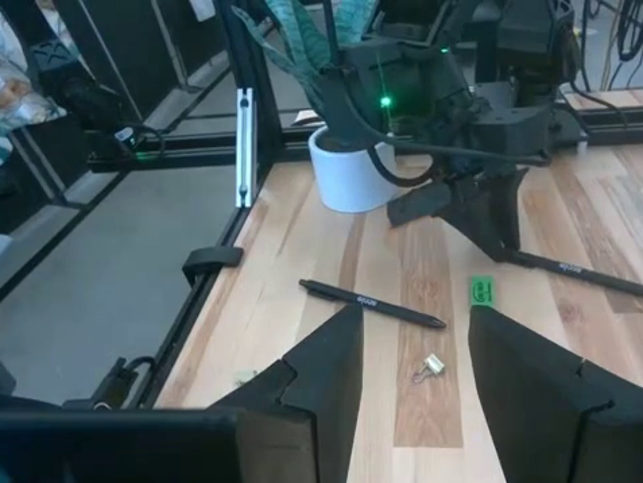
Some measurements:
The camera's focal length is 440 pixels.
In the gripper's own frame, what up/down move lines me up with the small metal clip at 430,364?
14.8 cm down.
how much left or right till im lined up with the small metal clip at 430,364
3.1 cm to the right.
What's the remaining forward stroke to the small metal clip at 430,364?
18.7 cm.
